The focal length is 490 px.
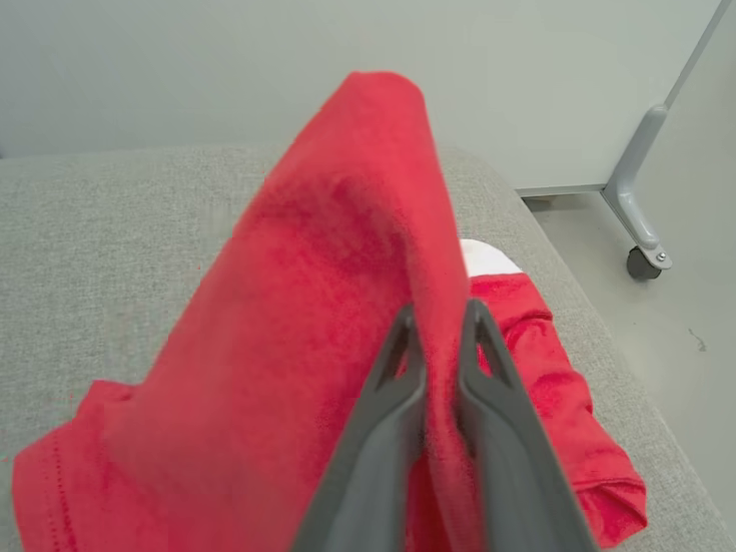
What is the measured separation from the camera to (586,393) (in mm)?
250

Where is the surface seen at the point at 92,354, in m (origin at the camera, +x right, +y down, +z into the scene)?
(-0.133, 0.038, 0.255)

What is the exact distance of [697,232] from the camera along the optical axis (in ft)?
3.198

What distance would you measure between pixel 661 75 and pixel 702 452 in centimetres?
57.8

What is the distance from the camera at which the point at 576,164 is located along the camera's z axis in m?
0.843

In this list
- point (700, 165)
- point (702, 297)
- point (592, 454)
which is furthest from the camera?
point (700, 165)

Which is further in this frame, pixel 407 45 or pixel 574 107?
pixel 574 107

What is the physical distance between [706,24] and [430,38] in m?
0.427

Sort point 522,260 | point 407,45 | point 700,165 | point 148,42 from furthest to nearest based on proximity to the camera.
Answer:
point 700,165, point 407,45, point 148,42, point 522,260

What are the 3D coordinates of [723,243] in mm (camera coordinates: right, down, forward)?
(744, -67, 955)

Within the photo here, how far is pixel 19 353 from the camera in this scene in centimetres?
25.2

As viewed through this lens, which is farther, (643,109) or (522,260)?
(643,109)

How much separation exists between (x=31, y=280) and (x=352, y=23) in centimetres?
45.5

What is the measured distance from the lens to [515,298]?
27.9 cm

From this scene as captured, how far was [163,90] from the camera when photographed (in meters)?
0.605

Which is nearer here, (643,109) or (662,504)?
(662,504)

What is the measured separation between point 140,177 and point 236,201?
0.071 metres

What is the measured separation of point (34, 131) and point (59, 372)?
0.489 metres

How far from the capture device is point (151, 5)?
53.2 cm

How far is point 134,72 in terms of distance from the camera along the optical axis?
582mm

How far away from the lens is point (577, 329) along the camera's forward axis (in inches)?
12.26

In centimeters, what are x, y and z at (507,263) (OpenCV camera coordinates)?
(8.7, -0.7, 30.1)

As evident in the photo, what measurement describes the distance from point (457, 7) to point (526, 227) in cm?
36.2
